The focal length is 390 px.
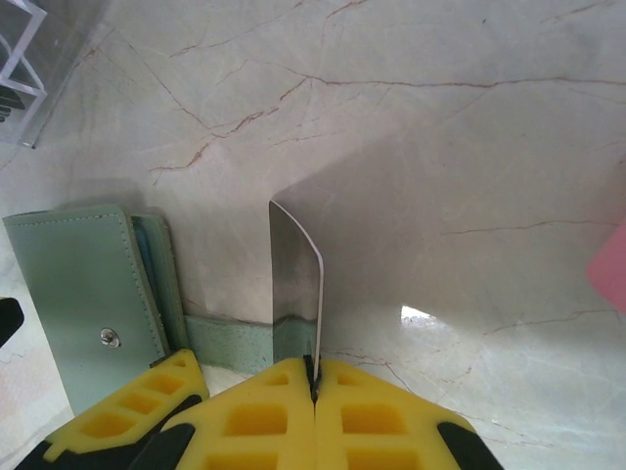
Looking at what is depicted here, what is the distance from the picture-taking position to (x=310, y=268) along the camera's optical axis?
11.7cm

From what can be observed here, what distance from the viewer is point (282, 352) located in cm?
13.3

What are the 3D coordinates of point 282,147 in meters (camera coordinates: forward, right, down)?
(0.111, -0.008, -0.026)

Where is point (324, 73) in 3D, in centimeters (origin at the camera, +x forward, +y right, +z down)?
(9.9, 0.4, -4.2)

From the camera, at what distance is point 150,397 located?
11.5 centimetres

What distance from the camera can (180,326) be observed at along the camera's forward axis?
147mm

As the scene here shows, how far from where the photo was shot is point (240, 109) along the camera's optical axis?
0.113 metres

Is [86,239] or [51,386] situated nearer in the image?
[86,239]

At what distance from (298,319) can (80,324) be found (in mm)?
96

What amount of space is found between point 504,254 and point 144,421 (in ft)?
0.340

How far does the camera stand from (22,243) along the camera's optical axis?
6.10 inches

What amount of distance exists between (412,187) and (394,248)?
1.7 cm

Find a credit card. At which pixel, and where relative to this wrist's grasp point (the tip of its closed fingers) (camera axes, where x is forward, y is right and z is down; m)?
(294,284), offset (0.030, -0.006, -0.020)

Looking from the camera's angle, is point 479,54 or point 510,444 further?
point 510,444

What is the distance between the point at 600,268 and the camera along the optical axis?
3.24 inches

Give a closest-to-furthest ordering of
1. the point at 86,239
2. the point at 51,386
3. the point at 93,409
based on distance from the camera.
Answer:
the point at 93,409 → the point at 86,239 → the point at 51,386

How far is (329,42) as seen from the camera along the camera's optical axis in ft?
0.316

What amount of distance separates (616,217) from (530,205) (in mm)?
16
